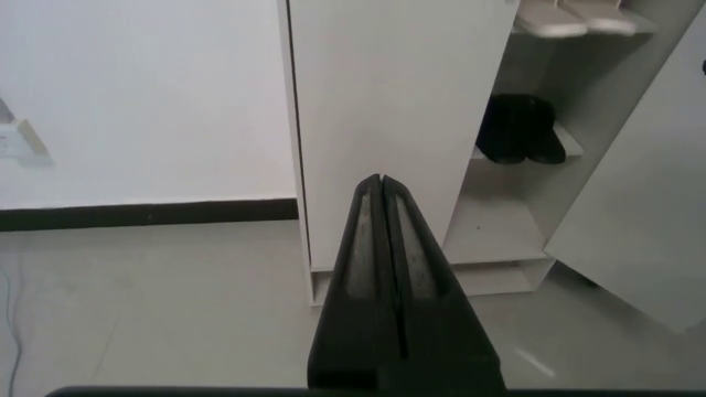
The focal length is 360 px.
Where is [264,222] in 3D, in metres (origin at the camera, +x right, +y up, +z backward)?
(-0.245, -0.050, -1.011)

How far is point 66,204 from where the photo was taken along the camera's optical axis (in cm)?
92.5

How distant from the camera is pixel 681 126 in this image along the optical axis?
522mm

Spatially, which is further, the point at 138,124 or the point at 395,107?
the point at 138,124

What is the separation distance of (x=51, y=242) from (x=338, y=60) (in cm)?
97.0

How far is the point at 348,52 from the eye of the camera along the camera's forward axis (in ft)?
1.393

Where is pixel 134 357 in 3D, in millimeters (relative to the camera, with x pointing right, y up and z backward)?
(-467, -329, -771)

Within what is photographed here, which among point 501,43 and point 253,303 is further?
point 253,303

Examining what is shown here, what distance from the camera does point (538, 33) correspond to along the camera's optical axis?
440mm

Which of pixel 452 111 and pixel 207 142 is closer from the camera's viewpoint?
pixel 452 111

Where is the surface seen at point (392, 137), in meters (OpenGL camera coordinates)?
(0.057, 0.096, -0.519)

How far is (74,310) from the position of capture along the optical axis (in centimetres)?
83.2

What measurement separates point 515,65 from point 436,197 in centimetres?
39.9

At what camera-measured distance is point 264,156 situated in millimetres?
884

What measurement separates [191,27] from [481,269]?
84.0 centimetres

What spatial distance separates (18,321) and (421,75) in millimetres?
1006

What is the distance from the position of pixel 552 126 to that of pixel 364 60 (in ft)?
1.541

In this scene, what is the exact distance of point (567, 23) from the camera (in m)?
0.443

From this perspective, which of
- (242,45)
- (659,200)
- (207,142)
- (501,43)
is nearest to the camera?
(501,43)

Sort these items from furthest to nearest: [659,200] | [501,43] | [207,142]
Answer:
[207,142] → [659,200] → [501,43]

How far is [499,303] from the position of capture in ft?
2.917

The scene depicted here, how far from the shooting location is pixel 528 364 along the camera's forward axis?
2.636 feet

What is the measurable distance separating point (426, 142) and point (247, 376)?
0.602 meters
